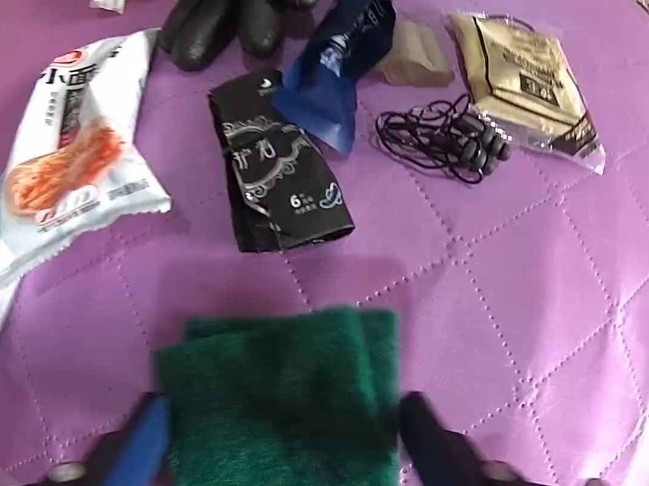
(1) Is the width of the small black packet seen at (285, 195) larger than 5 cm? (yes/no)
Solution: no
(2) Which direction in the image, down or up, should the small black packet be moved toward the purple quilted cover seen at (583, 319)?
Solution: down
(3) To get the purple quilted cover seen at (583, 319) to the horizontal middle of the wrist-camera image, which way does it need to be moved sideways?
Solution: left
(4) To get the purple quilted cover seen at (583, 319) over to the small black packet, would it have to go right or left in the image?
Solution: left
